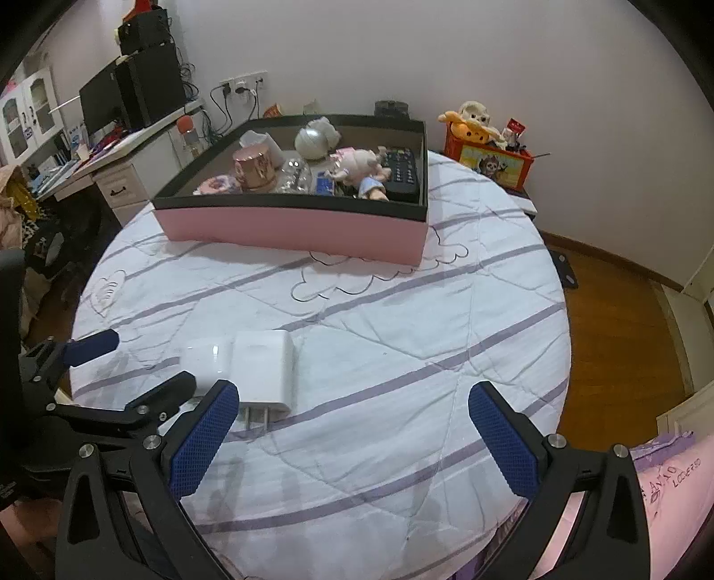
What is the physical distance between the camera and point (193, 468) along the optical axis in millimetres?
67

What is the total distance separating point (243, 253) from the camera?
0.245 m

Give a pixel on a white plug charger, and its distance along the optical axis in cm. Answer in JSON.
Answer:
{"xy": [266, 370], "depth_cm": 16.0}

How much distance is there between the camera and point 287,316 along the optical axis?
0.203 meters

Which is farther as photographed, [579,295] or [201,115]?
[579,295]

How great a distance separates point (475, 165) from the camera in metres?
0.853

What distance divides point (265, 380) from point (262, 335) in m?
0.032

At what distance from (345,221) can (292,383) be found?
0.127 meters

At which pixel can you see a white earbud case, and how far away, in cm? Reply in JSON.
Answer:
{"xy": [208, 359], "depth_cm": 16.6}

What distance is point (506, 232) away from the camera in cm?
25.4

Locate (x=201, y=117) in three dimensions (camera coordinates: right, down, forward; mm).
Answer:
(-734, -920, 963)

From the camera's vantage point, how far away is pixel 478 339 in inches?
7.29

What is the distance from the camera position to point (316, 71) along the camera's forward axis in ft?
2.689

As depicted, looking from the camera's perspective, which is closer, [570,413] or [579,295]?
[570,413]

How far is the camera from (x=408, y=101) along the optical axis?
886 mm

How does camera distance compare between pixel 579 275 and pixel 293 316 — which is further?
pixel 579 275

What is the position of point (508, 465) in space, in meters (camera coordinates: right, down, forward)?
(0.053, 0.054, 0.071)

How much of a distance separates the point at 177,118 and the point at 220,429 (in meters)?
1.336

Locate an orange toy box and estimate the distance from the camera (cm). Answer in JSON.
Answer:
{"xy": [489, 156], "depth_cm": 80.6}

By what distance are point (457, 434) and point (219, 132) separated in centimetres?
150.7
